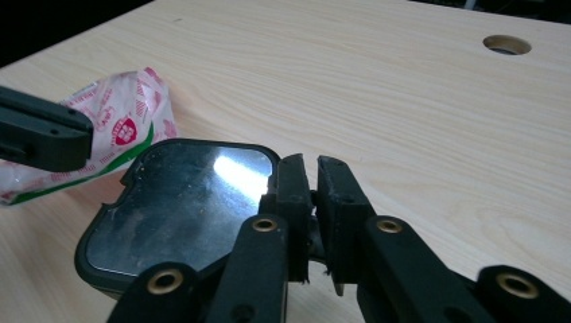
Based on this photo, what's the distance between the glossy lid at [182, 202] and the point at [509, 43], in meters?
Estimated: 0.426 meters.
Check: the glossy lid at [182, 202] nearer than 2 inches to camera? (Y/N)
N.
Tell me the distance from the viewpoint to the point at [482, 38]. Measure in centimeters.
Close to 36.2 centimeters.
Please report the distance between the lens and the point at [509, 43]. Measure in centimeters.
Depth: 35.1 centimeters.
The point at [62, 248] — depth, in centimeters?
Roughly 20.9 centimeters.
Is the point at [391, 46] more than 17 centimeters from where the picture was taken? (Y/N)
Y.
